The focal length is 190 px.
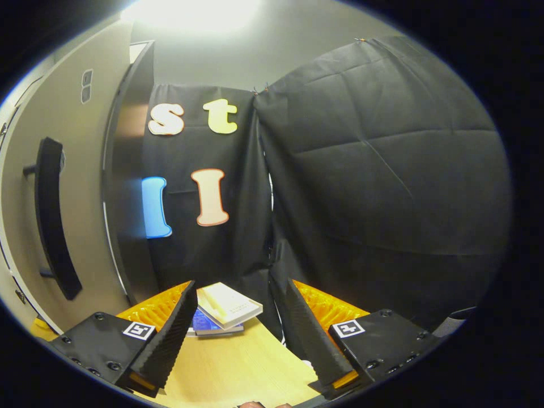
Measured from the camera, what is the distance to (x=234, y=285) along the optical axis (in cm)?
82.9

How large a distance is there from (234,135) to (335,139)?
555 millimetres

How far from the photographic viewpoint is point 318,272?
68.3cm

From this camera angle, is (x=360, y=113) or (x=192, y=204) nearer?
(x=360, y=113)

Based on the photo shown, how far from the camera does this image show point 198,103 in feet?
2.615

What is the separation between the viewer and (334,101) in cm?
54.8

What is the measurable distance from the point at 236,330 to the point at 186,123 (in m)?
1.007

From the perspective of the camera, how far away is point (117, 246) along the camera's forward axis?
0.217 metres

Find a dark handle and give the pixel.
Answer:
(50, 215)

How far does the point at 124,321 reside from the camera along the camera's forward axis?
48 mm

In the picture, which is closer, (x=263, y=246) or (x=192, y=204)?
(x=192, y=204)

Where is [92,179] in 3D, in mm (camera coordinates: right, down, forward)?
(-274, -47, 173)

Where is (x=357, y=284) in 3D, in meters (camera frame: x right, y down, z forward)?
(0.313, 0.307, 0.523)

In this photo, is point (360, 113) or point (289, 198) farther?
point (289, 198)

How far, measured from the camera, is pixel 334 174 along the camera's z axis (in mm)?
589

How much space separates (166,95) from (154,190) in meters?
0.635

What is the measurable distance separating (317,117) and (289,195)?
39.8 centimetres

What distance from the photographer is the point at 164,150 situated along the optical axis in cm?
66.7
